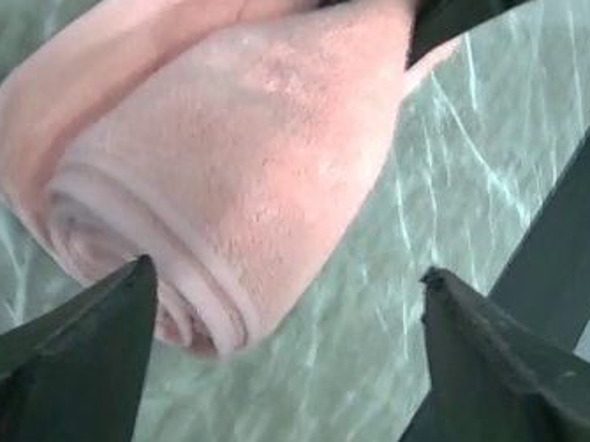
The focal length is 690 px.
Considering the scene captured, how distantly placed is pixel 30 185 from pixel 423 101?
0.739ft

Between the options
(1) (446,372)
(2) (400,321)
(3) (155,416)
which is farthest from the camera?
(2) (400,321)

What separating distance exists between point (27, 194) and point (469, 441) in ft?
0.565

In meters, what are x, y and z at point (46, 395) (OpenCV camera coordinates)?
(-0.033, 0.023, 0.093)

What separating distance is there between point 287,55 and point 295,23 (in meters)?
0.017

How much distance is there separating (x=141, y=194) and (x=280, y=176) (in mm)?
41

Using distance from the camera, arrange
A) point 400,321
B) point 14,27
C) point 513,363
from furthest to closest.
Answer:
point 400,321 > point 14,27 > point 513,363

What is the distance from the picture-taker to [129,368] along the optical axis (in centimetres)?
13.2

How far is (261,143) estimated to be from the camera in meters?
0.207

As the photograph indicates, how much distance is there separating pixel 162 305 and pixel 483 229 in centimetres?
27.5

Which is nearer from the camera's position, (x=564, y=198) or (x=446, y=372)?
(x=446, y=372)

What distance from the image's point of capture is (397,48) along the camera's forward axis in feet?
0.767

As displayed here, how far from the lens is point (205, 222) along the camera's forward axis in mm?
195

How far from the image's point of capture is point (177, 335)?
0.713ft

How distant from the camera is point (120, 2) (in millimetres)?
244

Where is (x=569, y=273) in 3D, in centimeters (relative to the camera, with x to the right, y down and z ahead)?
(20.3, 3.9, 50.4)

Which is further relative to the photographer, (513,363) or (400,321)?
(400,321)

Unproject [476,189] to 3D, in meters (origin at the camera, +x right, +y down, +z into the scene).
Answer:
(0.112, -0.020, 0.421)

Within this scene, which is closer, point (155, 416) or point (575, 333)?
point (155, 416)

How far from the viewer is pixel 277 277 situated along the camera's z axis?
0.678 feet

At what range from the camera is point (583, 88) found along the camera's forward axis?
0.498 metres

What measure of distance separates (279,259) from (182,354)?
106 mm

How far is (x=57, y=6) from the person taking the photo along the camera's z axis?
242 mm
